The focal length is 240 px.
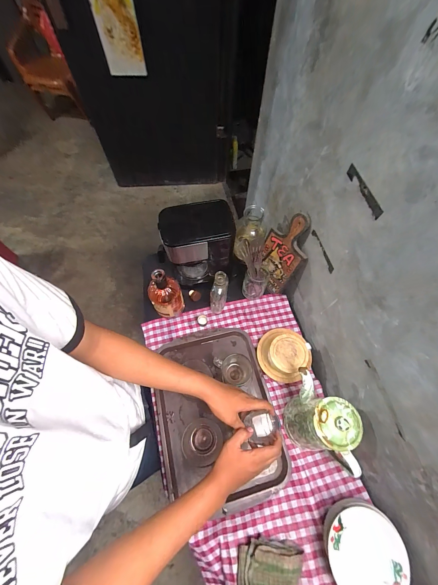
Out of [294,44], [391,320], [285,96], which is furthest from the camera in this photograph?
[285,96]

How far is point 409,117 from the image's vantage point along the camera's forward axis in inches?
13.22

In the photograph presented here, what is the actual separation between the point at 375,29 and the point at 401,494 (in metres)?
0.834

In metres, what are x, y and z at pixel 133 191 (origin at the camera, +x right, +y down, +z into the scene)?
(-0.732, -0.858, 2.040)

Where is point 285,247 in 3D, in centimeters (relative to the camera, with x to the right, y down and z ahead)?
(19.9, -13.5, 71.5)

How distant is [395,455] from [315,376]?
26.0 cm

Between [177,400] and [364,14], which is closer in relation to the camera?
[364,14]

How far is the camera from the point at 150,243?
5.885 ft

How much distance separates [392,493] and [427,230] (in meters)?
0.545

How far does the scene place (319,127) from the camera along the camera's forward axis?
54.9 centimetres

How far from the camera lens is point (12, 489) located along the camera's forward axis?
20.0cm

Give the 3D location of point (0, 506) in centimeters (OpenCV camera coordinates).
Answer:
(-17.2, 16.8, 18.9)

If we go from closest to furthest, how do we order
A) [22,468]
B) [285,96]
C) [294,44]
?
[22,468], [294,44], [285,96]

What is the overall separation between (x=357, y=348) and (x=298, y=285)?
28.0cm

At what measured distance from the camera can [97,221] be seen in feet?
6.212

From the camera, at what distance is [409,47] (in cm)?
32.5

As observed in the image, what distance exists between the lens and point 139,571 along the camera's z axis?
311mm

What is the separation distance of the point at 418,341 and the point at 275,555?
1.686 ft

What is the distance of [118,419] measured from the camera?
381 millimetres

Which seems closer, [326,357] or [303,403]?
[303,403]

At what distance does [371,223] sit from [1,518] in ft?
1.949

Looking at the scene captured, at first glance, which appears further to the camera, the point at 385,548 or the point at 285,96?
the point at 285,96

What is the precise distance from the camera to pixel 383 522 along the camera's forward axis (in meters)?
0.494
